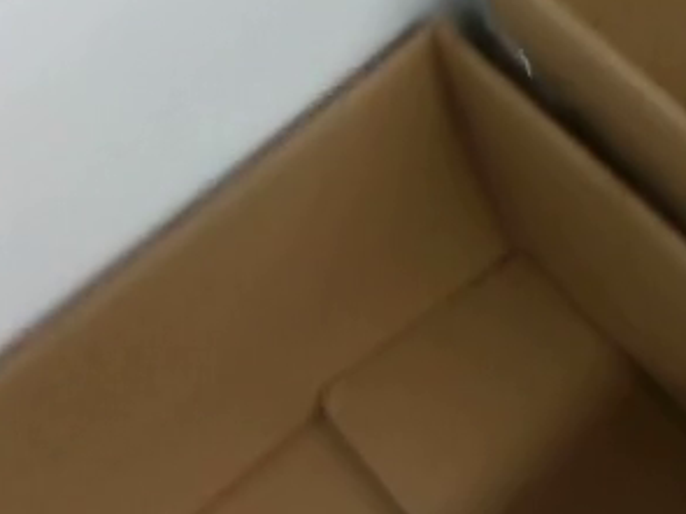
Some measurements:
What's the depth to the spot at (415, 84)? 42.4 centimetres
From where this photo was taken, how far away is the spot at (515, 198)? 46.2 centimetres
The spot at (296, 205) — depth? 42.9 centimetres
